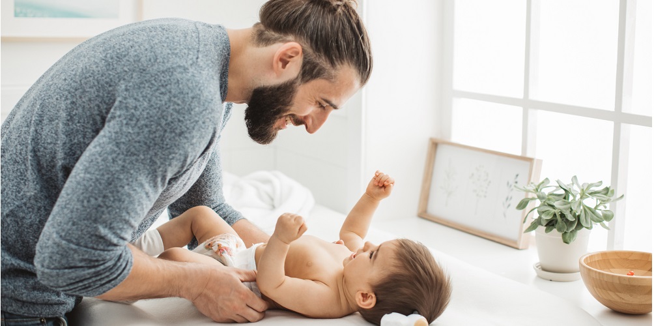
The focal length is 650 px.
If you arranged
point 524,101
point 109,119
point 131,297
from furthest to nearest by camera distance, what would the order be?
point 524,101 → point 131,297 → point 109,119

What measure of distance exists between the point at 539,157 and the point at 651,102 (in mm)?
490

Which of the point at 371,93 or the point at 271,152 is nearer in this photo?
the point at 371,93

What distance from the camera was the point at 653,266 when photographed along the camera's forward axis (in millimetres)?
1390

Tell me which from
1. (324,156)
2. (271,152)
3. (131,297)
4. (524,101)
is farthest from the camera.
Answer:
(271,152)

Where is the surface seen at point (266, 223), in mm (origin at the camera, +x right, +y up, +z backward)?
(-214, -214, -2289)

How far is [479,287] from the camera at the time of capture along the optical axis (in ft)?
5.26

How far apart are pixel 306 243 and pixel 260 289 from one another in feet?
0.70

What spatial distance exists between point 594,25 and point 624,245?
0.68 meters

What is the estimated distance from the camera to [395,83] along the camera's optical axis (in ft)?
8.38

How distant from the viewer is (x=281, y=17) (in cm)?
132

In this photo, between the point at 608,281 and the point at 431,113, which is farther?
the point at 431,113

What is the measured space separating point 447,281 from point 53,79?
2.95ft

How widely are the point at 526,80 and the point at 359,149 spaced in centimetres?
69

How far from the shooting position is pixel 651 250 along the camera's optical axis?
6.13 ft

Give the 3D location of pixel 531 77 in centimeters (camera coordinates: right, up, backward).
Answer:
(70, 29, -222)

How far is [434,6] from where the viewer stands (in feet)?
8.44

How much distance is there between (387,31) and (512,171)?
0.71m

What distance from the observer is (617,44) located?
1.93 meters

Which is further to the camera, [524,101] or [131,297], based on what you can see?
[524,101]

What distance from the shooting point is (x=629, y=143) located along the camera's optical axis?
1.91 meters

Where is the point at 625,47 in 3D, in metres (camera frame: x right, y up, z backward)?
(0.86, 0.33, -1.87)

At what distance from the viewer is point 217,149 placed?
174 centimetres
